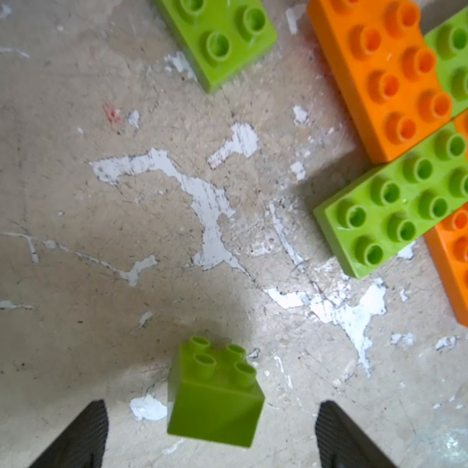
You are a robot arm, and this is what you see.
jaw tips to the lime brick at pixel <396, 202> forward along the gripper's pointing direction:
0.048 metres.
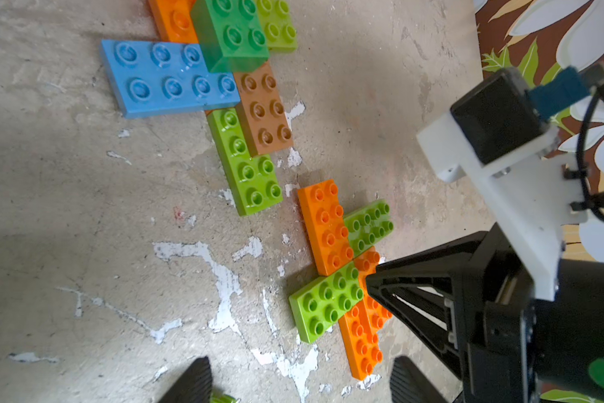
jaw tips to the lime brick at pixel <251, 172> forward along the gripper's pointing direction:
0.110 metres.
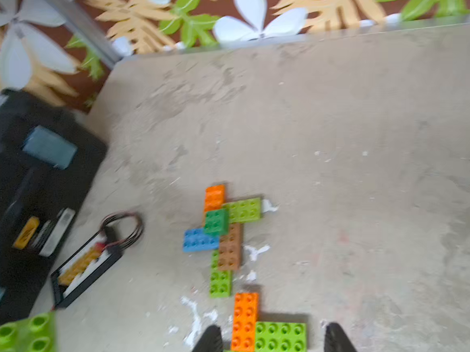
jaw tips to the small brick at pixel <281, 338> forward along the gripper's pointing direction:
0.152 metres.
